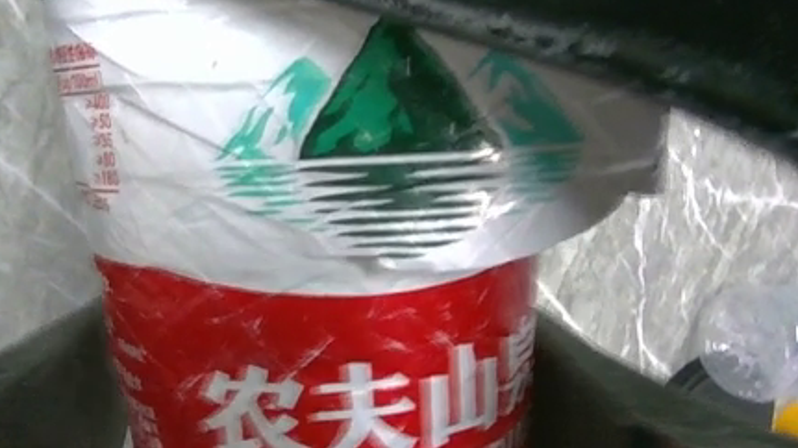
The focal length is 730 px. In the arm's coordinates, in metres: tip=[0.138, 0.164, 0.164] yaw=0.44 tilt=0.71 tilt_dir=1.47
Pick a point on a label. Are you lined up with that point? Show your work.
Label: pixel (330, 441)
Spot straight below the gripper: (311, 305)
Error right in the image ≈ -0.021 m (measured parallel to the ground, though from here the point appears right of the landing spot)
Error up in the image ≈ 0.010 m (measured parallel to the ground, though from here the point appears below the landing spot)
Image right, in the arm's axes = (cos(yaw), sin(yaw)) = (cos(0.44), sin(0.44)) = (0.905, 0.426)
Image up, in the arm's axes = (-sin(yaw), cos(yaw)) = (-0.426, 0.905)
Move = error right * image right + error up * image up = -0.021 * (0.905, 0.426) + 0.010 * (-0.426, 0.905) = (-0.023, 0.000) m
New position = tip + move = (0.138, 0.164) + (-0.023, 0.000) = (0.115, 0.164) m
Distance to move = sqrt((-0.023)^2 + 0.000^2) = 0.023 m
Lined up (within 0.02 m)? 0.023 >= 0.02, so no
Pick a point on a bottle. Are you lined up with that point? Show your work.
Bottle: pixel (774, 339)
Spot straight below the gripper: (311, 305)
Error right in the image ≈ 0.361 m
Error up in the image ≈ -0.140 m
Image right, in the arm's axes = (cos(yaw), sin(yaw)) = (cos(0.44), sin(0.44)) = (0.905, 0.426)
Image up, in the arm's axes = (-sin(yaw), cos(yaw)) = (-0.426, 0.905)
Move = error right * image right + error up * image up = 0.361 * (0.905, 0.426) + (-0.140) * (-0.426, 0.905) = (0.386, 0.027) m
New position = tip + move = (0.138, 0.164) + (0.386, 0.027) = (0.524, 0.191) m
Distance to move = sqrt(0.386^2 + 0.027^2) = 0.387 m
Lined up (within 0.02 m)? 0.387 >= 0.02, so no
